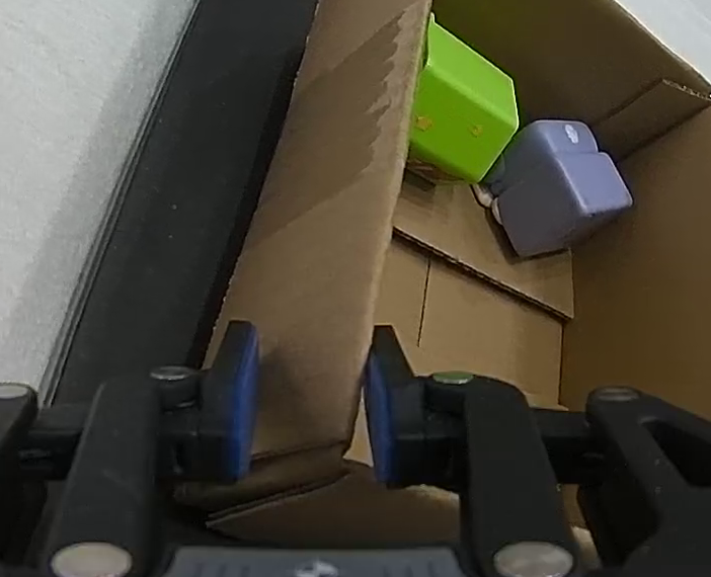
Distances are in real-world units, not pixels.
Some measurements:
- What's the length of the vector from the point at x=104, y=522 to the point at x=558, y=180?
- About 252 mm apart.
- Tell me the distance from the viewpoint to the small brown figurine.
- I don't see any small brown figurine in this image.
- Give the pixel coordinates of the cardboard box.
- x=655, y=278
